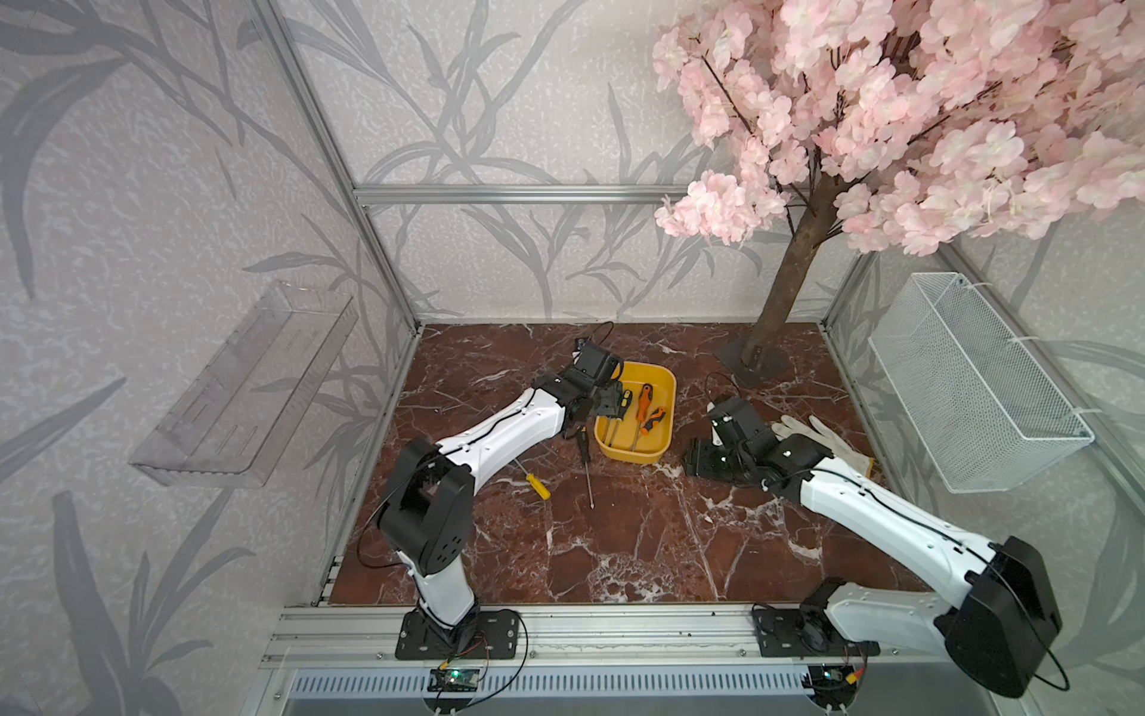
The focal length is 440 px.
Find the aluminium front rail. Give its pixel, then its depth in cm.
(548, 633), 76.2 cm
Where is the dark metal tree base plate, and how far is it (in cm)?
(779, 368), 112.6 cm
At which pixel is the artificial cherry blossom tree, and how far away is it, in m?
(922, 127), 0.566 m
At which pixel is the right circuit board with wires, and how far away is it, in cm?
(835, 685), 72.6 cm
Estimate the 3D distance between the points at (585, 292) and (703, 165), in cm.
43.6
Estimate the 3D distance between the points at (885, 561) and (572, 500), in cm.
56.3
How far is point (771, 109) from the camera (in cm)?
59.3
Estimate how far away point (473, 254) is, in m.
1.103
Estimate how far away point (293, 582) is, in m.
0.806
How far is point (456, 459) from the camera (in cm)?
48.5
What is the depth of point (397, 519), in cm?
48.4
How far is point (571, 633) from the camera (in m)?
0.762
